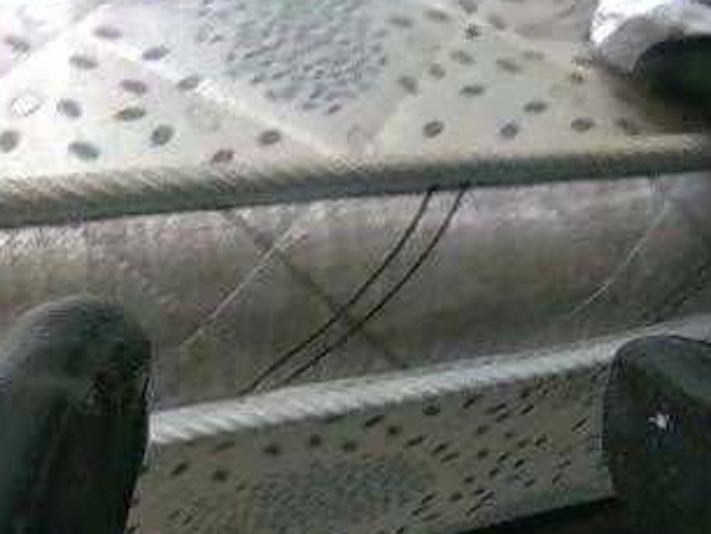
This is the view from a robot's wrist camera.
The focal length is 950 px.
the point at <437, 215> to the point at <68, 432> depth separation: 211 mm.
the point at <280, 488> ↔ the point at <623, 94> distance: 183 mm.
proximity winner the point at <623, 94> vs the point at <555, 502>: The point at <623, 94>.
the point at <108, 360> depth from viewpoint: 87 mm.
